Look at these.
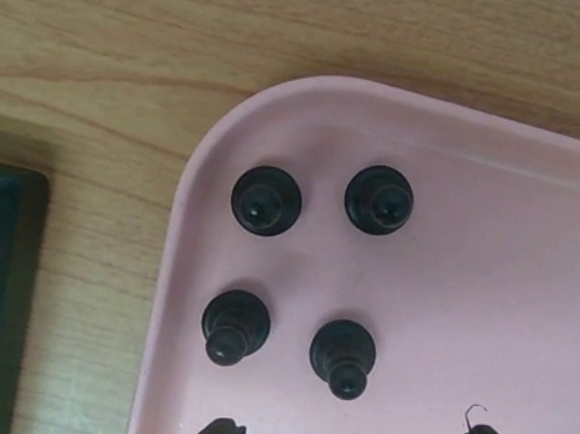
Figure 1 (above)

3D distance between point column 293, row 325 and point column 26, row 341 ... 6.4 centimetres
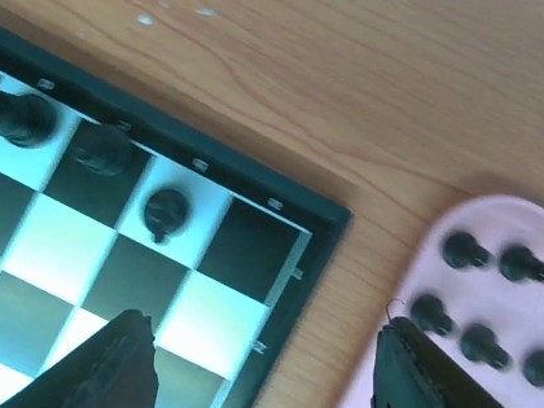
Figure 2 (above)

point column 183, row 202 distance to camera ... 18.4 centimetres
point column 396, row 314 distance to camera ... 21.2 centimetres
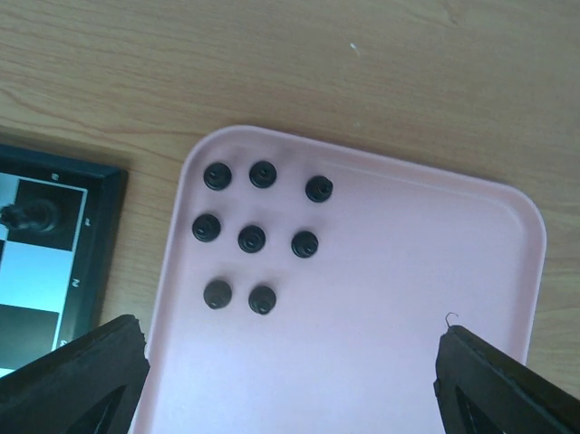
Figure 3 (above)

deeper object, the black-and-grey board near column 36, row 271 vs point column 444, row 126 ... Point column 444, row 126
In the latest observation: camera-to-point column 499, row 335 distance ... 22.2 centimetres
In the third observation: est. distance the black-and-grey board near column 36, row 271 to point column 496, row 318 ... 26.4 centimetres
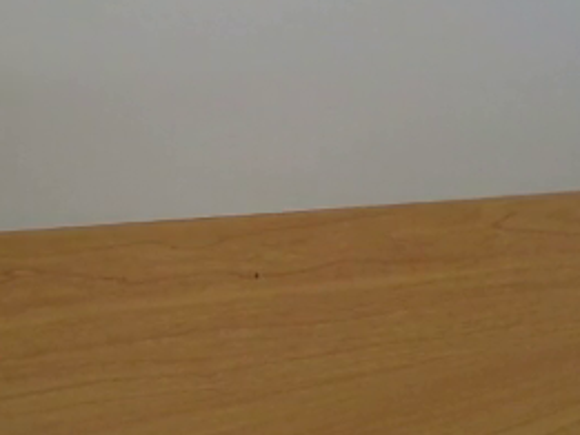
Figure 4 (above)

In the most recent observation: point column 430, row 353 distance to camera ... 48.2 centimetres
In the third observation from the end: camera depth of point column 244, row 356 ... 19.6 centimetres
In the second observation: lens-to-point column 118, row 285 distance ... 18.9 centimetres
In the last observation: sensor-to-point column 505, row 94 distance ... 51.5 centimetres
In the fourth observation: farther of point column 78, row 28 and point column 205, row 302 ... Point column 205, row 302
